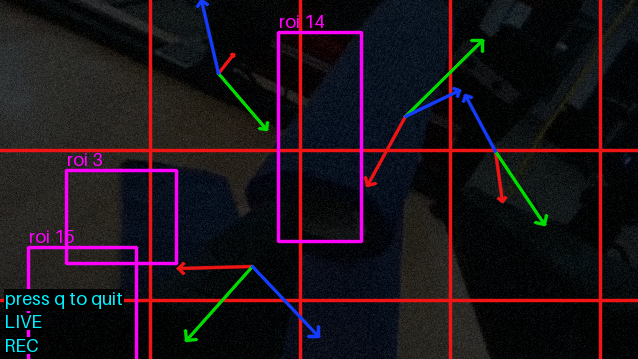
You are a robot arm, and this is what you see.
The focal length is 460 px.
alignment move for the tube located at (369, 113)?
1 millimetre left and 16 millimetres up, then it's aligned.
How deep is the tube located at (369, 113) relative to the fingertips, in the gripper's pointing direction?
Something like 25 millimetres.
